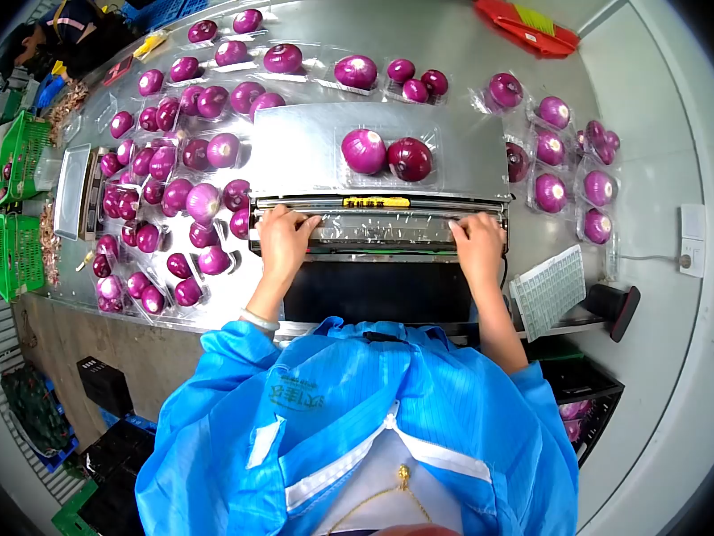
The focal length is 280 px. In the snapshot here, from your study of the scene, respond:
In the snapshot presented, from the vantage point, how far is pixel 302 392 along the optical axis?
236mm

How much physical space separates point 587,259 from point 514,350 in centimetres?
88.5

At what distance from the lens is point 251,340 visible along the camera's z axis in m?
0.365

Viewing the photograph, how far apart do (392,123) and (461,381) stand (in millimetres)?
417

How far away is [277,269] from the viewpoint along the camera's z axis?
40.2 centimetres

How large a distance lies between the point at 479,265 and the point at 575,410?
23.95 inches

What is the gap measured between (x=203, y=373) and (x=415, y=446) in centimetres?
29.7

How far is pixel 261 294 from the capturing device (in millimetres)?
399

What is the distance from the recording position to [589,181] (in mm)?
514

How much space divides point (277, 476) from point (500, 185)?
539mm

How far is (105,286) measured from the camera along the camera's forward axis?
53.4 cm

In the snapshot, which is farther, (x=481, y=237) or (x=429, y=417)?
(x=481, y=237)

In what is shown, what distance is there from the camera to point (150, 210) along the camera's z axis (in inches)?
25.59

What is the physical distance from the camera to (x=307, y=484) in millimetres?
136

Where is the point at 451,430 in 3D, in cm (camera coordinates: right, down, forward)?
(8.2, 13.9, 19.6)

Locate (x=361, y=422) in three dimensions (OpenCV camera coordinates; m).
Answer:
(0.005, 0.119, 0.188)

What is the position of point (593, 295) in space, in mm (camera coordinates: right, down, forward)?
(773, 87, 641)

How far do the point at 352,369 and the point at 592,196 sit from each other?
0.754 m

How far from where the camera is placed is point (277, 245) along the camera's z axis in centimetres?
40.5
